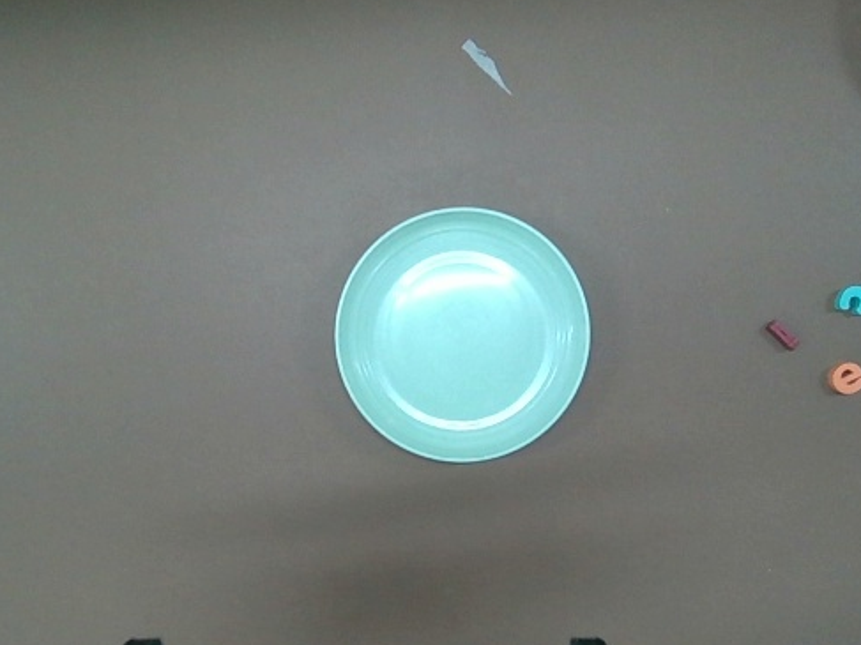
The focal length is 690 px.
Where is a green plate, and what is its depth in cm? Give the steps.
Location: (464, 326)
Edges: (336, 335), (589, 335)
Apparent size = 589 − 336 = 253 px
Physical size ≈ 19.7 cm
Depth = focal length × physical size ÷ apparent size = 690 × 19.7 ÷ 253 = 53.7 cm
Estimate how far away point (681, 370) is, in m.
0.556
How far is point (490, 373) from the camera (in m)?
0.551
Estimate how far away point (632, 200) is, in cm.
54.6
